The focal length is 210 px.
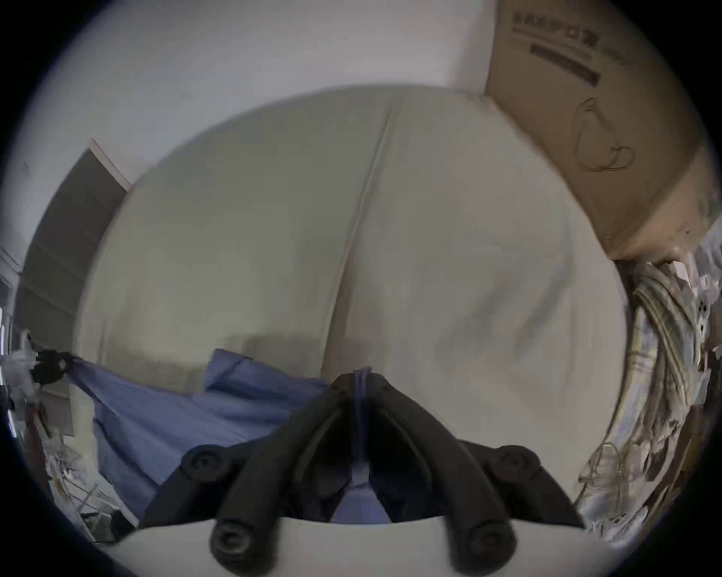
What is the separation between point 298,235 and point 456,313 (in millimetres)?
179

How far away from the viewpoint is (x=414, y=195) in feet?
0.756

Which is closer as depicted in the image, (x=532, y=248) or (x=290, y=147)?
(x=532, y=248)

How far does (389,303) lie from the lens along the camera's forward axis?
18.5 cm

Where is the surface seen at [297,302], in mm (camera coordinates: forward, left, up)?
(193, 59, -13)

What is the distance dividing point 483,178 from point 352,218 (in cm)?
19.4

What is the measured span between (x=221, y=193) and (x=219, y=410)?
1.046 feet

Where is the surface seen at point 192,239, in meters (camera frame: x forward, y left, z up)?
(0.249, 0.251, 0.073)

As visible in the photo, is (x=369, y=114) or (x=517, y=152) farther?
(x=369, y=114)

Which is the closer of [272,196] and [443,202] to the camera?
[443,202]

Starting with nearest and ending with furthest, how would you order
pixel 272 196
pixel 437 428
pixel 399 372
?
pixel 437 428, pixel 399 372, pixel 272 196

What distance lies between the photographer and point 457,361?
0.160m

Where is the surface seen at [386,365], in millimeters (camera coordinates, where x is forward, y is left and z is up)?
(165, -20, -62)

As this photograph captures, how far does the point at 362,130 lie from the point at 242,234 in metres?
0.265

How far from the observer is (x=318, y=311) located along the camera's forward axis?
188mm

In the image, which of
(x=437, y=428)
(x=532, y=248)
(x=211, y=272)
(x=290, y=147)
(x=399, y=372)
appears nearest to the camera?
(x=437, y=428)

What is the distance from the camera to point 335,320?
184mm

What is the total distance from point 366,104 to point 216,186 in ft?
1.195

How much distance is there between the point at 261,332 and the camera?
0.185 metres

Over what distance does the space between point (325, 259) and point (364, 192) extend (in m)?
0.098

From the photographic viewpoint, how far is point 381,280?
19.3 centimetres

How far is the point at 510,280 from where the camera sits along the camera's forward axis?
0.593 ft

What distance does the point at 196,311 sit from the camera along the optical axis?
20.2 centimetres
